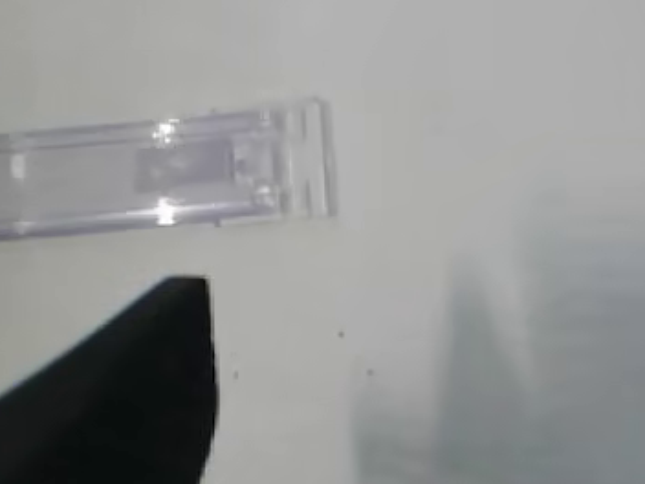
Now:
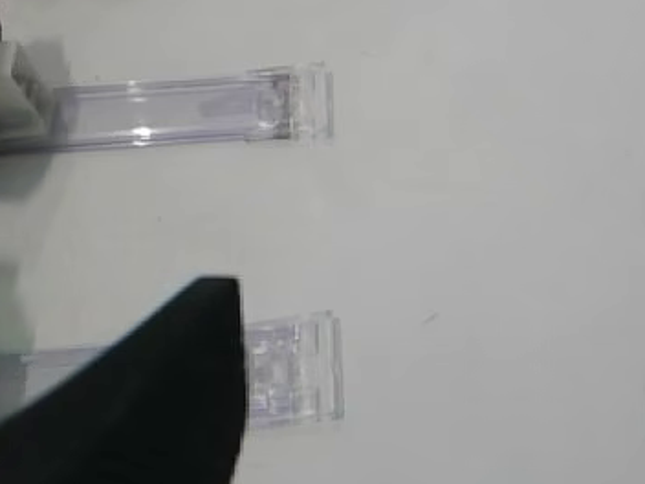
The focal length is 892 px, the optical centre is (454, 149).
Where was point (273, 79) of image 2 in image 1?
out of view
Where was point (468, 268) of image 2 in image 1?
[475, 41]
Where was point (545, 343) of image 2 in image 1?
[560, 131]
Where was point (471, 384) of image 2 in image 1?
[477, 177]
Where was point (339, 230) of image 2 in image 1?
out of view
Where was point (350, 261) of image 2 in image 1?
[338, 31]
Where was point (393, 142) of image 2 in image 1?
out of view
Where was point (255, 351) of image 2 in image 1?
[234, 138]
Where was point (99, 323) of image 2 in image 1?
[53, 104]
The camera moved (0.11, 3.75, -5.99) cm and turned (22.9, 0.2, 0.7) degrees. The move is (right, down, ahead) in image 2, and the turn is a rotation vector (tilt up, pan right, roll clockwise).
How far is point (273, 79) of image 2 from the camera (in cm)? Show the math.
In image 1: out of view, so can't triangulate
Depth ≈ 41.0 cm
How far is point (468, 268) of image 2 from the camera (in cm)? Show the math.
In image 1: (475, 41)
Lens distortion: small
With the camera's turn undone = (475, 41) rotated by (-22.9, -0.2, -0.7) degrees = (473, 404)
Shift in y = 404 − 268 = 136 px
Pixels from centre = 404 − 149 = 255 px
Depth = (focal length × move down − pixels from centre × move ahead) / shift = (892 × 3.75 − 255 × (-5.99)) / 136 = (3345 − (-1527.45)) / 136 = 4872.45 / 136 = 35.8 cm
